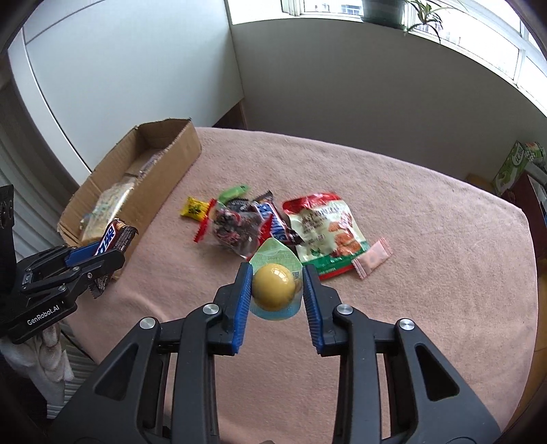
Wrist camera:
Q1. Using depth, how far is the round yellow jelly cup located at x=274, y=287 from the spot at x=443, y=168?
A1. 85cm

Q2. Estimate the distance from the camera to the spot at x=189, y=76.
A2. 46cm

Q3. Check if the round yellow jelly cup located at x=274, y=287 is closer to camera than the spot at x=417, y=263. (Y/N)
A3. Y

